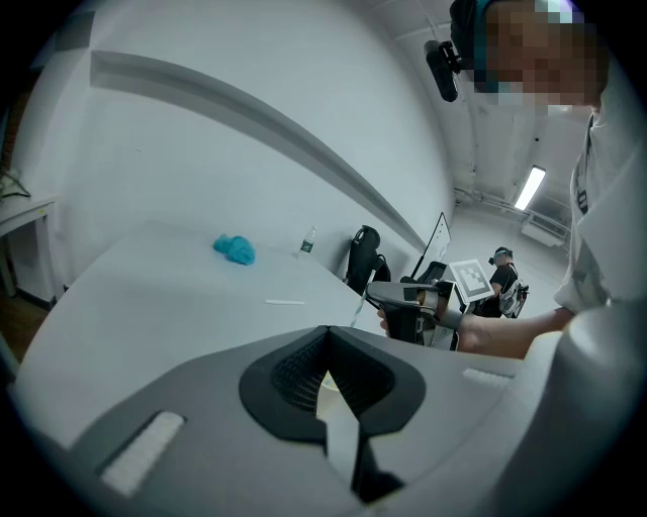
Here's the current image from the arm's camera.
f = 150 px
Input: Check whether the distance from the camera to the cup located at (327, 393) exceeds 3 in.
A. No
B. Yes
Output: B.
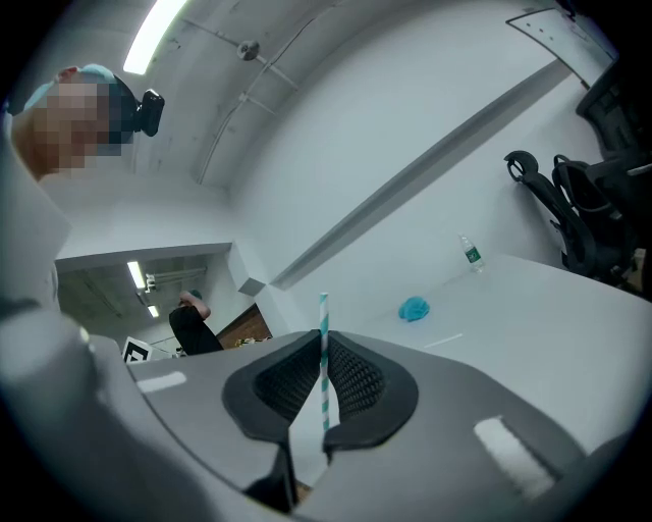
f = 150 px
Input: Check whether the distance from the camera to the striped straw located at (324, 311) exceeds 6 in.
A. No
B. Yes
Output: A.
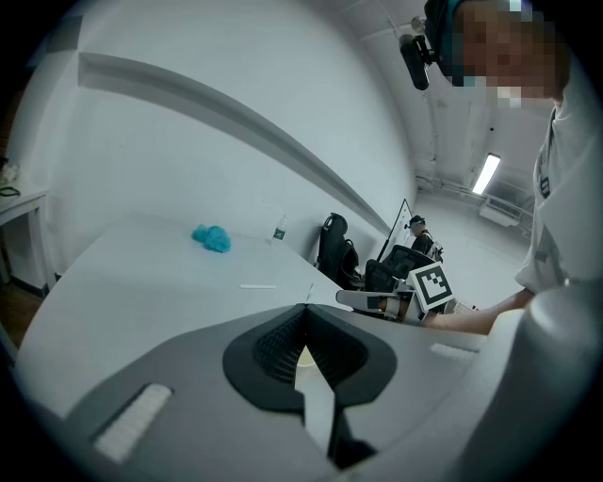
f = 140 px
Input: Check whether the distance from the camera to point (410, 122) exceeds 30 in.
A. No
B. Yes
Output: B.
